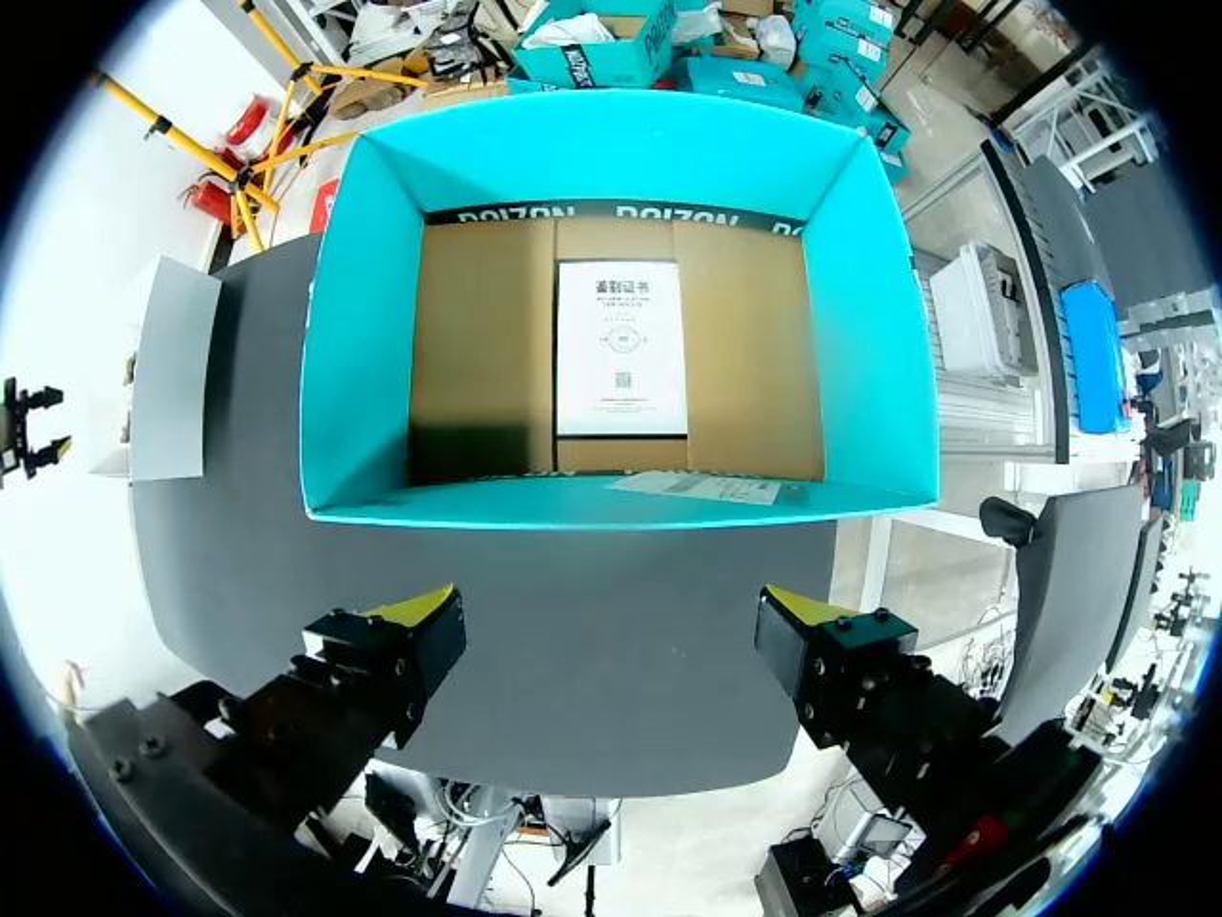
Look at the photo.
the white printed sheet_width (mm):
112
viewer distance to the white printed sheet (mm):
348
